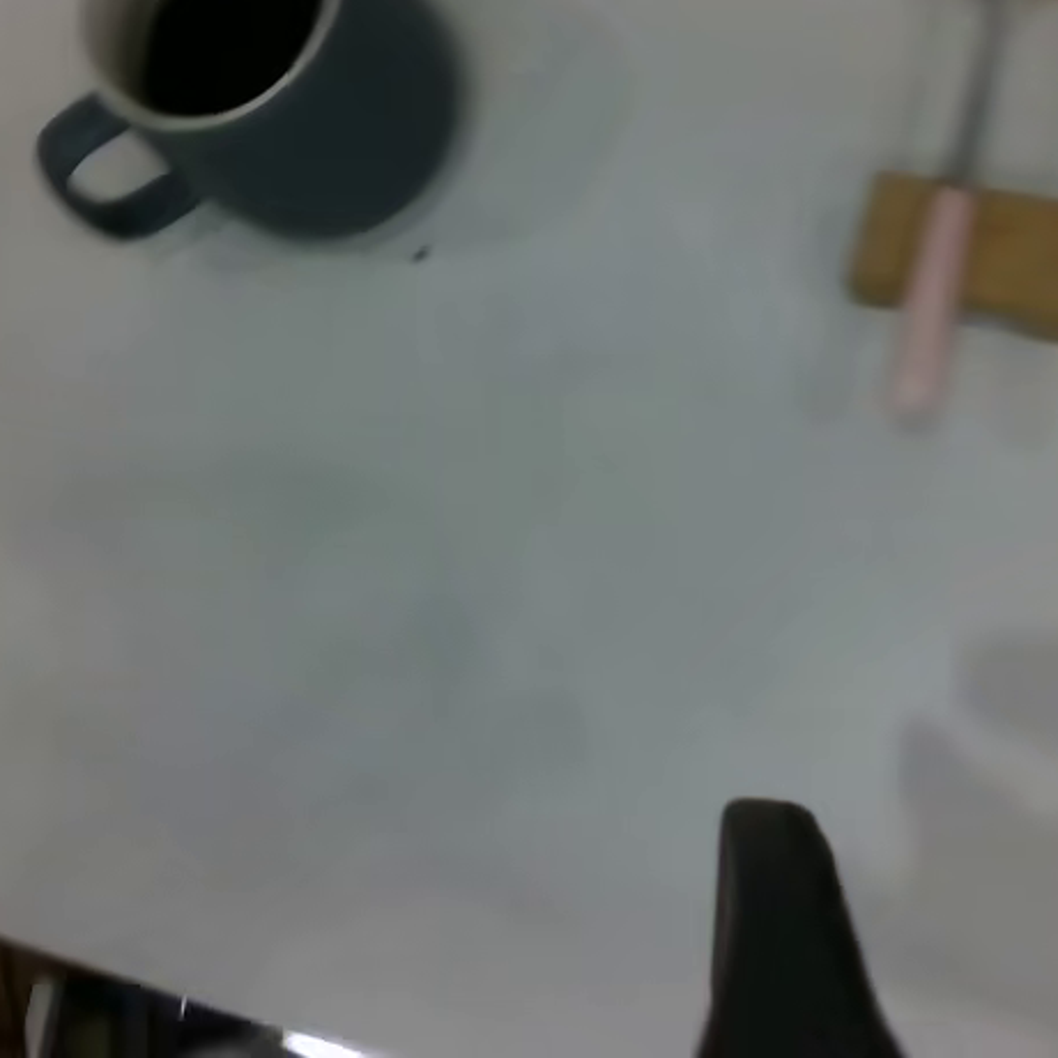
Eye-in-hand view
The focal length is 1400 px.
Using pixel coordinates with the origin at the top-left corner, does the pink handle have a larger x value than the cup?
yes
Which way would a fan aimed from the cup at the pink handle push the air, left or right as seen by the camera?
right
